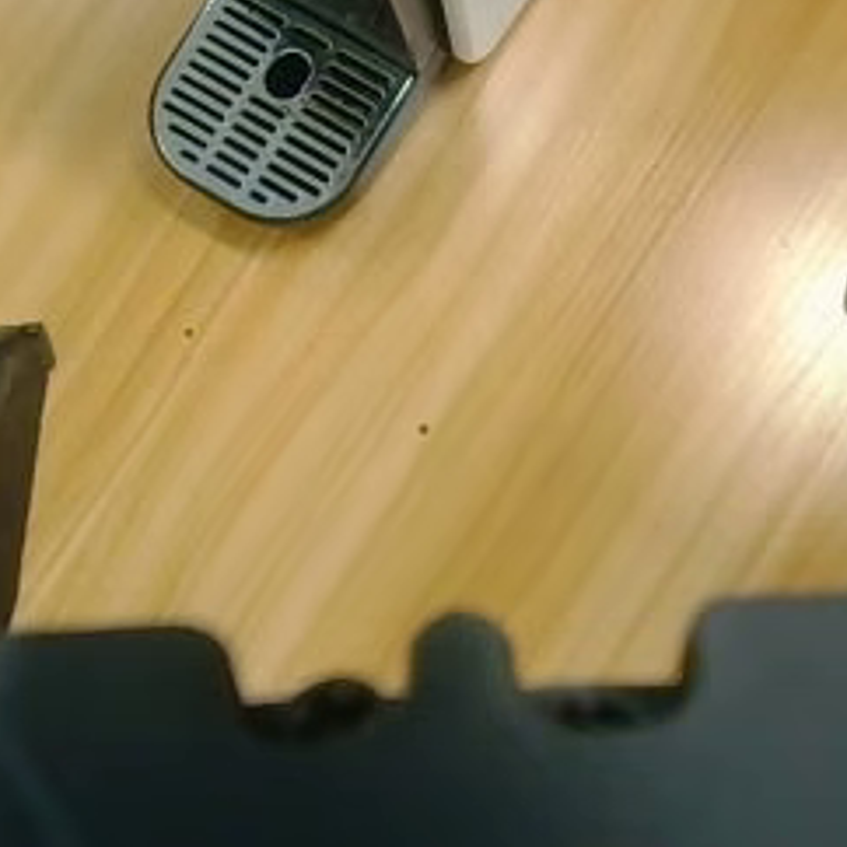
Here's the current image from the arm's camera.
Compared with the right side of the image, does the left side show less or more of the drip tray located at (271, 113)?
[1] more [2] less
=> [1] more
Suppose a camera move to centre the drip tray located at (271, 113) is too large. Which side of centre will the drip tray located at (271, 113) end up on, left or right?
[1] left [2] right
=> [2] right
